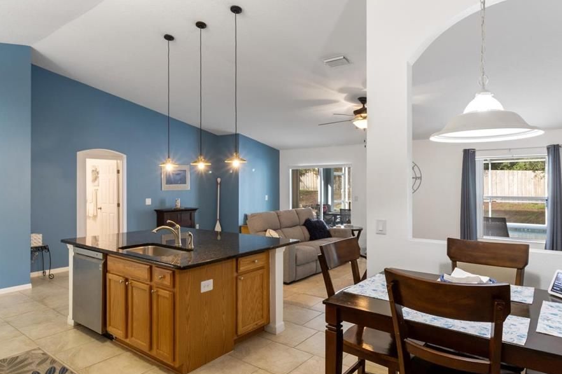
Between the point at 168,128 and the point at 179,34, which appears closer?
the point at 179,34

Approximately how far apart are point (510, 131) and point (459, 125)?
449 mm

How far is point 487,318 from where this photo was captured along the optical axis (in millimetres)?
1146

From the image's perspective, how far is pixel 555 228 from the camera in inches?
215

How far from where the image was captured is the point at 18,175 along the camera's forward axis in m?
4.87

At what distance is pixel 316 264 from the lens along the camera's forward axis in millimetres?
5617

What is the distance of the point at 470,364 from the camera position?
122cm

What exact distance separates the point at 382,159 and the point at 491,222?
5.02 m

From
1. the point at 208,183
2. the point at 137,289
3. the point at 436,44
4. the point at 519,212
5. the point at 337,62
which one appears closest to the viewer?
the point at 137,289

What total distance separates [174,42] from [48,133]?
116 inches

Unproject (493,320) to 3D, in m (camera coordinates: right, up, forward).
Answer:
(0.71, -0.45, 1.14)

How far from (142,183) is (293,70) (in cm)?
413

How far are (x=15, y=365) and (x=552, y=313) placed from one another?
370 cm

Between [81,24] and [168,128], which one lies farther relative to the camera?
[168,128]

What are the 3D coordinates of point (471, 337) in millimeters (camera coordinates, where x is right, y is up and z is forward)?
(717, -567, 1274)

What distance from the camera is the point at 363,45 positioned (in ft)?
12.7

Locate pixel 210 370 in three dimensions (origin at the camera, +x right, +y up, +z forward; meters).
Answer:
(-0.55, -1.45, 2.68)

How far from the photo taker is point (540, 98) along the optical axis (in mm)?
4516

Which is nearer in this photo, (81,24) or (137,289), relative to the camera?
(137,289)

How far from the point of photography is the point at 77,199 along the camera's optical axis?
610 cm

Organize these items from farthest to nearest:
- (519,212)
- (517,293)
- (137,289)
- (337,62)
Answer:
(519,212)
(337,62)
(137,289)
(517,293)

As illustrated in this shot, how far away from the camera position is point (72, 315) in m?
3.58

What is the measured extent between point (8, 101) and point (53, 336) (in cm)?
338
